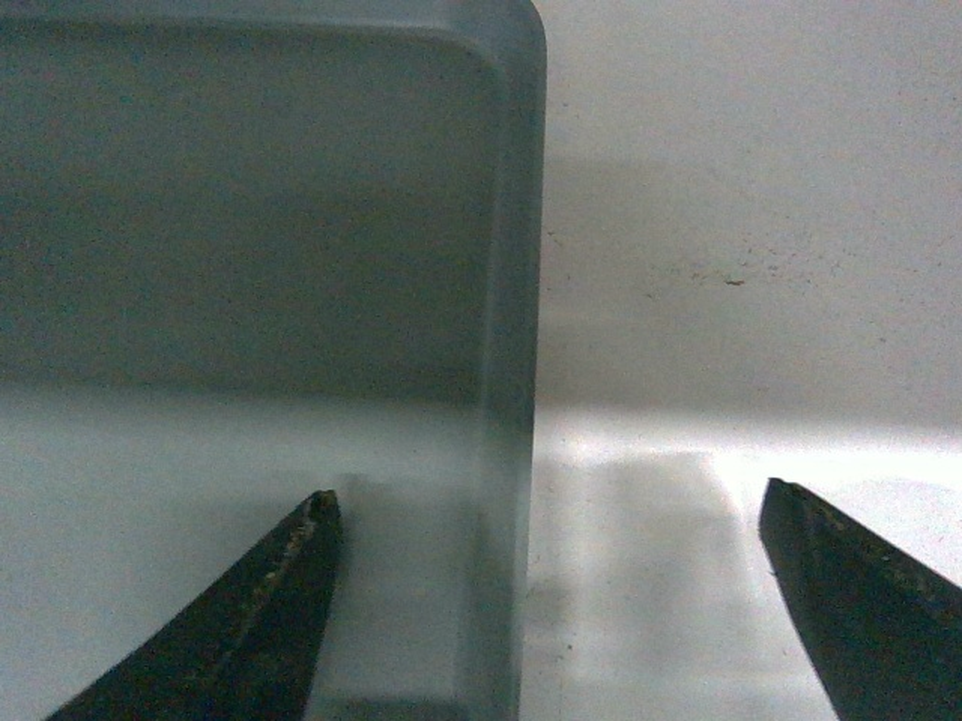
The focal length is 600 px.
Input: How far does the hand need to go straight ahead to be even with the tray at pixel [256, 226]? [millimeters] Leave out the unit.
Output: 57
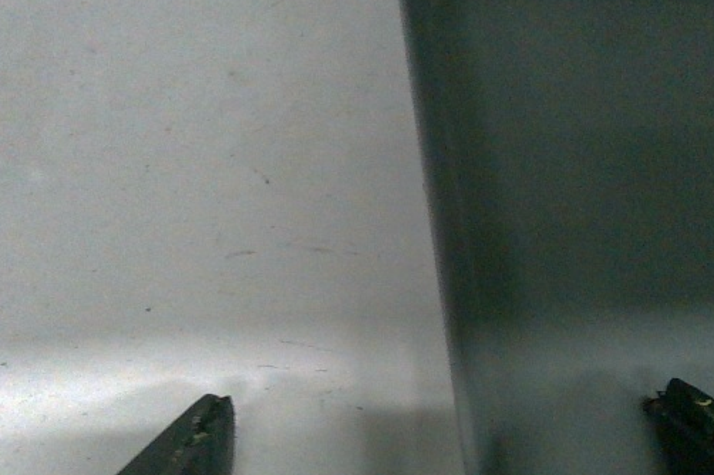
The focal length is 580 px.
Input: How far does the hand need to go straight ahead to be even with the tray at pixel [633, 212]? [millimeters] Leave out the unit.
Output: 42
